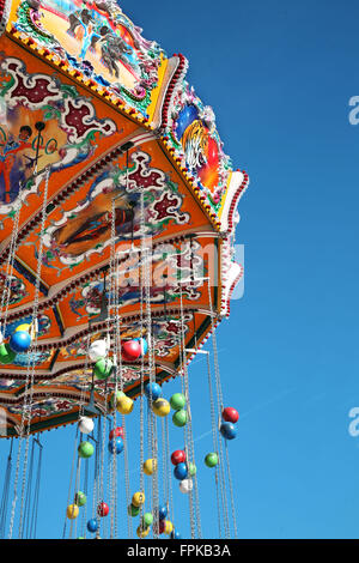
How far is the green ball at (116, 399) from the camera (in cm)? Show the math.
Edge pixels: (122, 391), (110, 406)
Physical size ≈ 22.1 cm
Apparent size = √((122 − 110)² + (406 − 391)²) = 19 px
Focal length ≈ 660 px
Distance from the camera = focal length × physical size / apparent size = 660 × 22.1 / 19 = 767.7 cm
